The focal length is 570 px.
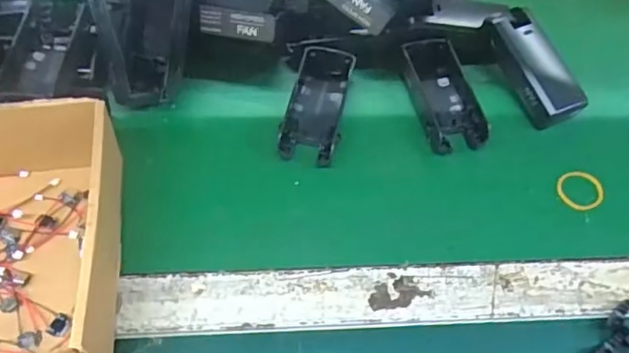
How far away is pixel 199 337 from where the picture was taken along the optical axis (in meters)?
0.370

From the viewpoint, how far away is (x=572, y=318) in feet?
1.272

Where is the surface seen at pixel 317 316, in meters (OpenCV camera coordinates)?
(0.002, 0.094, 0.380)

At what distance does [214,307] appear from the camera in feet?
1.244

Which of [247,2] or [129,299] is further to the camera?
[247,2]

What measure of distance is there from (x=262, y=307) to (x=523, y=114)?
0.916 ft

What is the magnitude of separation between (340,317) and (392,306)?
37 millimetres

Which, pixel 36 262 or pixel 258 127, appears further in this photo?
pixel 258 127

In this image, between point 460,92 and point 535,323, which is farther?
point 460,92

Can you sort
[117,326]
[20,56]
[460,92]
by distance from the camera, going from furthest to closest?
[460,92]
[20,56]
[117,326]

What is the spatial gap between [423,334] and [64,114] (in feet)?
0.914

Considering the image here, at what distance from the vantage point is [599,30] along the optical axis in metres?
0.540

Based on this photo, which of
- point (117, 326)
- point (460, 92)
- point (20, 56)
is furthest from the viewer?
point (460, 92)

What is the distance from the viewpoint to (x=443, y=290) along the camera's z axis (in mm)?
393

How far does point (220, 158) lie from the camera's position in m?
0.456

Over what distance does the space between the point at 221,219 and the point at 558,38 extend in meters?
0.358

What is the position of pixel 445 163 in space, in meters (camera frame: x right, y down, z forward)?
(0.107, -0.011, 0.464)

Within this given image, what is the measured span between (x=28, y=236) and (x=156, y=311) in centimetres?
10.5

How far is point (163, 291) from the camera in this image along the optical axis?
1.256ft

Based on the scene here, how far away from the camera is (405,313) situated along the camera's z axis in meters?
0.384

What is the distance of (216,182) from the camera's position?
44.6 cm

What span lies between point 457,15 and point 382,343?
0.293 meters

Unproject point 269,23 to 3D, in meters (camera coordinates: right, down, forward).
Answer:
(-0.037, -0.123, 0.460)
